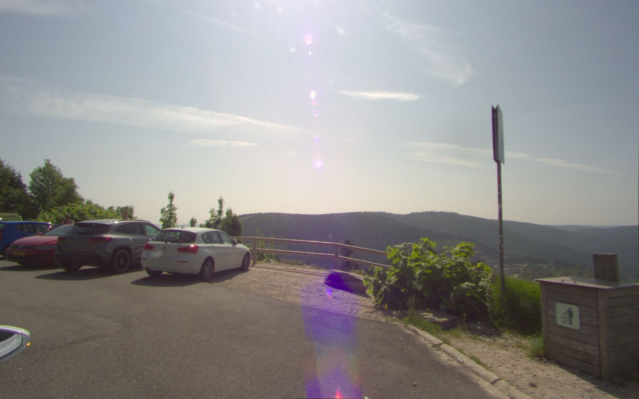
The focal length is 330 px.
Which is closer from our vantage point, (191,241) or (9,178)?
(191,241)

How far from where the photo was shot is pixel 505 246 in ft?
17.7

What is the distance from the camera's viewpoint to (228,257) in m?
10.4

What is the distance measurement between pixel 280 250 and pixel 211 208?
29.2 feet

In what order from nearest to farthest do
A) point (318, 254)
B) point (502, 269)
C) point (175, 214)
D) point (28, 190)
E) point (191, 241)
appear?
point (502, 269) < point (191, 241) < point (318, 254) < point (175, 214) < point (28, 190)

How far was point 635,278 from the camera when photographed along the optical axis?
486 centimetres

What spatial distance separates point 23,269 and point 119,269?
3064mm

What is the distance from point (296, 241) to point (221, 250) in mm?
3598

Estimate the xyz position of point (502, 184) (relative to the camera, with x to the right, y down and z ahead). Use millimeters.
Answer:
(3059, -337, 5478)

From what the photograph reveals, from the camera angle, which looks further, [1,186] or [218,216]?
[1,186]

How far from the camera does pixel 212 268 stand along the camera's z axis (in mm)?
9377

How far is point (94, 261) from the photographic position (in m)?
9.16

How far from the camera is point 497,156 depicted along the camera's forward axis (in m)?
5.50

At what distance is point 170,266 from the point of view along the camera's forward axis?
8.45 meters

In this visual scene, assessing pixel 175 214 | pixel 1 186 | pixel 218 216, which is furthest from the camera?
pixel 1 186

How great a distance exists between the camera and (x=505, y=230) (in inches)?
209

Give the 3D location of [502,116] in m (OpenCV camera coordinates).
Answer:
(3.12, -1.46, 5.58)

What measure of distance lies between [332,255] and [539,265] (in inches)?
300

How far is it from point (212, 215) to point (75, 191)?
48.5ft

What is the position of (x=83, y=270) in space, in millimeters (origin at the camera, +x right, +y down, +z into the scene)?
(-7232, 1914, 9972)

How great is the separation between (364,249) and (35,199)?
4163 centimetres

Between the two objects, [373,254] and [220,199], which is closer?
[373,254]

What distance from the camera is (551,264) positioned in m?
5.36
